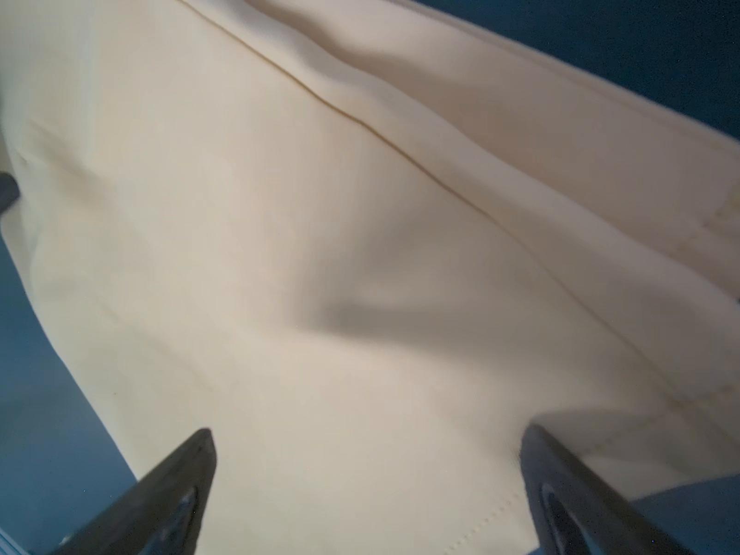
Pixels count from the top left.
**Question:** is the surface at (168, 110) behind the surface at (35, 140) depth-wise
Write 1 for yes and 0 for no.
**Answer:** 0

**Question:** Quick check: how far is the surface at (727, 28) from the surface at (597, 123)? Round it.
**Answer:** ~3 cm.

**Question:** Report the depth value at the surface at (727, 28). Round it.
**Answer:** ~7 cm.

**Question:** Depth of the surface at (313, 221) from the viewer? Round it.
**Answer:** ~11 cm.

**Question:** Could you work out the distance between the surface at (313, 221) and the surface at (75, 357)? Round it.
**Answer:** ~18 cm.

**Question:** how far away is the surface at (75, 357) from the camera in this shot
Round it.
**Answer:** ~18 cm.

